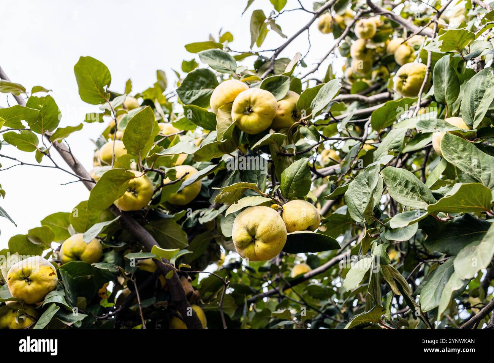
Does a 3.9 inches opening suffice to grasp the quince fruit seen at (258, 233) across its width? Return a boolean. true
